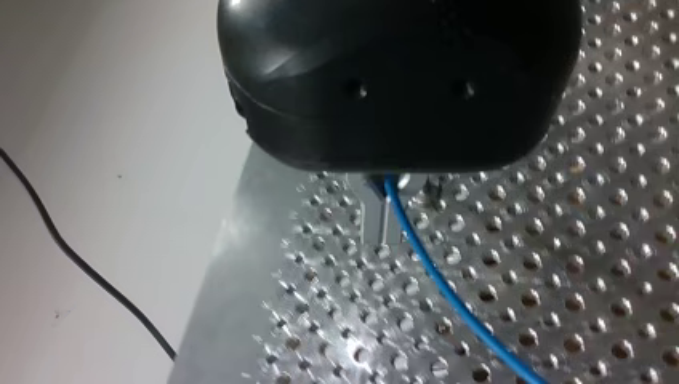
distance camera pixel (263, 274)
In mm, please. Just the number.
299

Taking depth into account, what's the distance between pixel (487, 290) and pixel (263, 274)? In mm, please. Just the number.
132

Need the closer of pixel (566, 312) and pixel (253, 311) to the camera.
pixel (566, 312)

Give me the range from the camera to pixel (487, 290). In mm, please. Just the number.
255

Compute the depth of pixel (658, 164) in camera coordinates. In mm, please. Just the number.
257

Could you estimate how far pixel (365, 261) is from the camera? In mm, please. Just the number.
285

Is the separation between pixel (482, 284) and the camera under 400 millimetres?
yes

